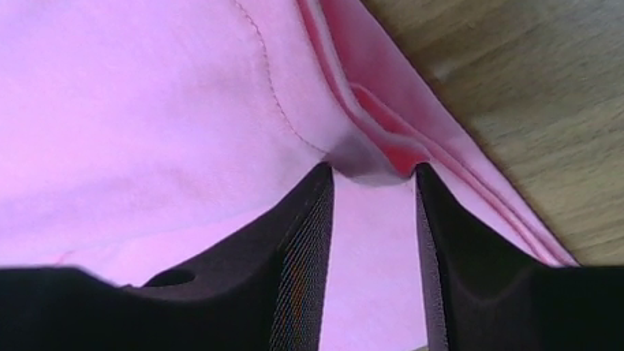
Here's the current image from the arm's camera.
How far do the fingertips need to slide left or right to match up with the pink cloth at (165, 56)? (Unit: mm) The off-center distance of the pink cloth at (165, 56) from the gripper centerline is 62 mm to the left.
What is the remaining forward travel for the fingers to reach the pink cloth at (165, 56)? (Unit: mm) Moving straight along its axis, the tool tip reaches the level of the pink cloth at (165, 56) after 35 mm.
